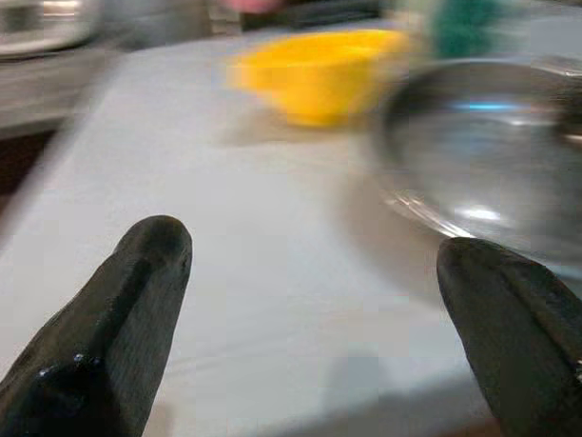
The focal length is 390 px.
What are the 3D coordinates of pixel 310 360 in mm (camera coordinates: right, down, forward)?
(7, 52, 143)

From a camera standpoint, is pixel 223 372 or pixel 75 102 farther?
pixel 75 102

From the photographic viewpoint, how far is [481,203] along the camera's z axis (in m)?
0.194

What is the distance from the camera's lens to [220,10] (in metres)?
0.787

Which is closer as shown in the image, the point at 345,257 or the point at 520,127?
the point at 345,257

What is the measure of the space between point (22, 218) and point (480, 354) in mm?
286

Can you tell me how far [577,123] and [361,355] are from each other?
0.624ft

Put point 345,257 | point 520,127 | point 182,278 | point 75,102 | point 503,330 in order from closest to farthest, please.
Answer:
point 503,330 < point 182,278 < point 345,257 < point 520,127 < point 75,102

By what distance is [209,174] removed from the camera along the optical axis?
0.278 metres

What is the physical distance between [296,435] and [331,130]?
232mm

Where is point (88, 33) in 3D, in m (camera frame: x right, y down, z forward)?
(-0.431, -0.394, 0.824)

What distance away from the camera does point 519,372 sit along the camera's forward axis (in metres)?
0.068

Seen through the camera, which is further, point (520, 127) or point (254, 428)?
point (520, 127)

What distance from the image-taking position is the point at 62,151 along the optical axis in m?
0.358

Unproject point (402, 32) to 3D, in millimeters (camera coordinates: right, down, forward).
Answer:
(95, -158, 330)

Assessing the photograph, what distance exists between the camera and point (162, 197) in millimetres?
260

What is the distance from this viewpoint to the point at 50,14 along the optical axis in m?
0.782

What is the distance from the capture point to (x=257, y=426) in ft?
0.411

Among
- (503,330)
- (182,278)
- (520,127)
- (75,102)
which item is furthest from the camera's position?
(75,102)

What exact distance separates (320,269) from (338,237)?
0.083 ft

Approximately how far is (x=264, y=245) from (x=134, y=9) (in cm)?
105.1

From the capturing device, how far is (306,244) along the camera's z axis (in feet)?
0.656

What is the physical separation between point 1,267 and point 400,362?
217 mm
